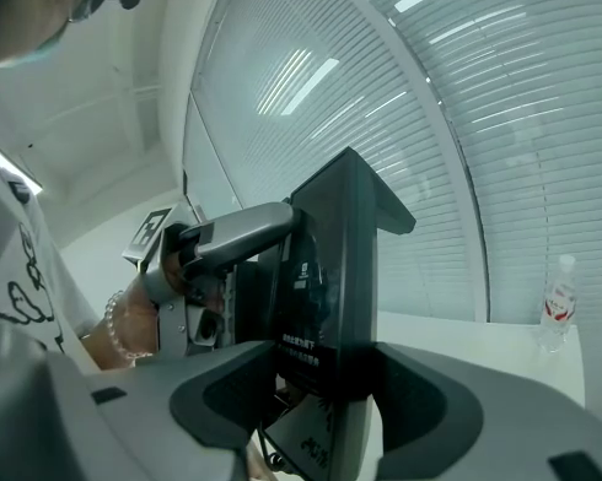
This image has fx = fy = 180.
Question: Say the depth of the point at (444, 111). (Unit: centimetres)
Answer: 26.9 centimetres.

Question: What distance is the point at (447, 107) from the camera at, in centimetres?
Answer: Maybe 27.3 centimetres.

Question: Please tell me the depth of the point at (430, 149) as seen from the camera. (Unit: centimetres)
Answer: I'd say 33.9 centimetres.

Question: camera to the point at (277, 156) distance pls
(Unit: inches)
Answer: It's 29.6 inches away.

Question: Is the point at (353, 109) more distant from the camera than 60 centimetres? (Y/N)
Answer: N

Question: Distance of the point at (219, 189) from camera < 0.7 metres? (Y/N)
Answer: N

